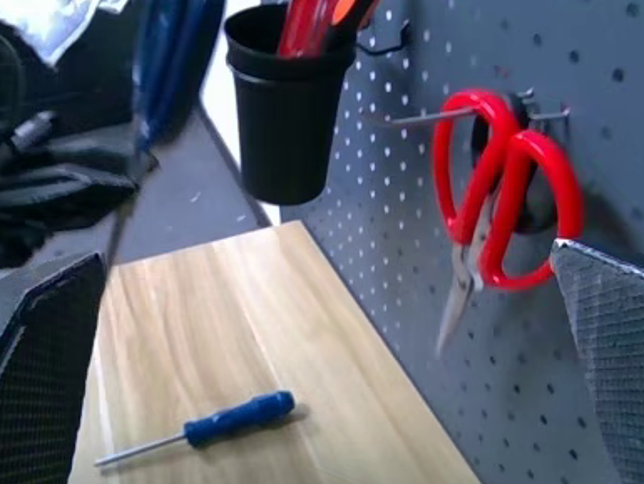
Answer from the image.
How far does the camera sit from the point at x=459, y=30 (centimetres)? Around 33.9 cm.
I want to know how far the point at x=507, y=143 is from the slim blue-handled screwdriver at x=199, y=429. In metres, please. I'd say 0.324 m.
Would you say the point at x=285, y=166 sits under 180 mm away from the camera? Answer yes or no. No
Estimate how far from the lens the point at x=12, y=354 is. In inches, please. 2.7 in, roughly.
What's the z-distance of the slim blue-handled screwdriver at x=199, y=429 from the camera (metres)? Roughly 0.489 m.
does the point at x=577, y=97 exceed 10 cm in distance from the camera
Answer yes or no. Yes
